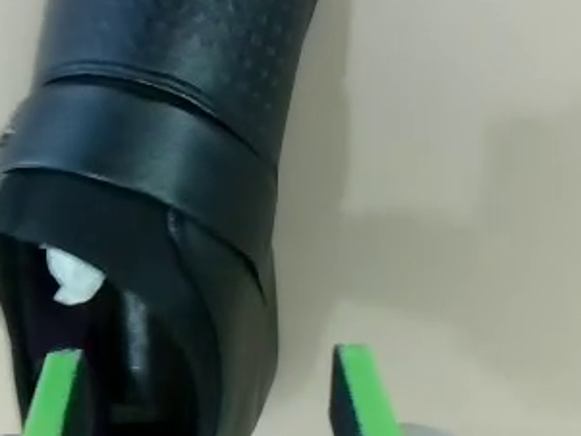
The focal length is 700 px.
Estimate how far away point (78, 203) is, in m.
0.16
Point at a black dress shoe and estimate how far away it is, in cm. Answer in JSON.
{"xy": [143, 143], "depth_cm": 15.8}
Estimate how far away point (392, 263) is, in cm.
22.7
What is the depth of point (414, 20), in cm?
20.1
